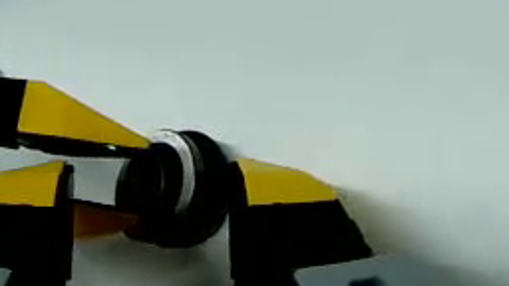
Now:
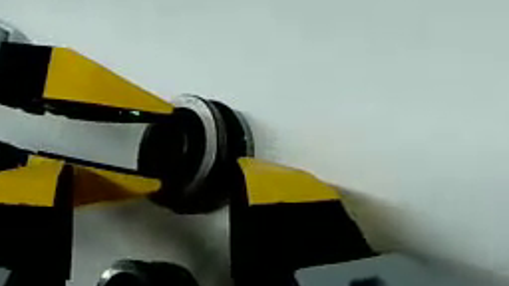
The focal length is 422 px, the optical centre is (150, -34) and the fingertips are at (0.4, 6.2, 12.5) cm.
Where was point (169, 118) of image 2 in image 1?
[146, 152]
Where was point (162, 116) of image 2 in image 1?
[138, 150]
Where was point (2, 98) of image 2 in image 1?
out of view
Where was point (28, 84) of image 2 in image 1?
[3, 117]
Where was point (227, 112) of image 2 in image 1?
[205, 142]
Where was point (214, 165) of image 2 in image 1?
[191, 199]
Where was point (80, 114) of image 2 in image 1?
[55, 148]
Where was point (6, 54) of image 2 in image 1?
out of view
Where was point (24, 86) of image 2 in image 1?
out of view
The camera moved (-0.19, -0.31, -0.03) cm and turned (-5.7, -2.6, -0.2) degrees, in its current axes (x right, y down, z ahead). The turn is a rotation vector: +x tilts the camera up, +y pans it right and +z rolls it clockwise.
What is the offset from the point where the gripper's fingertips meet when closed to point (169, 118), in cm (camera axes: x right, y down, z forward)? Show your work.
Match in image 1: (146, 152)
Lens distortion: too large to triangulate
Depth ≈ 13.8 cm
Right of the camera ≈ 0.7 cm
Down from the camera ≈ 5.2 cm
Offset = (right, down, depth) − fingertips = (0.7, 5.2, 13.8) − (0.4, 6.2, 12.5) = (0.3, -1.0, 1.3) cm
If I closed now, would that point be between the fingertips? maybe
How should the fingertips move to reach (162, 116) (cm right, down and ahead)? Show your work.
Match in image 1: (138, 150)
Lens distortion: too large to triangulate
Depth ≈ 13.9 cm
Right of the camera ≈ 0.4 cm
Down from the camera ≈ 5.2 cm
Offset = (right, down, depth) − fingertips = (0.4, 5.2, 13.9) − (0.4, 6.2, 12.5) = (0.0, -1.0, 1.4) cm
If I closed now, would that point be between the fingertips? maybe
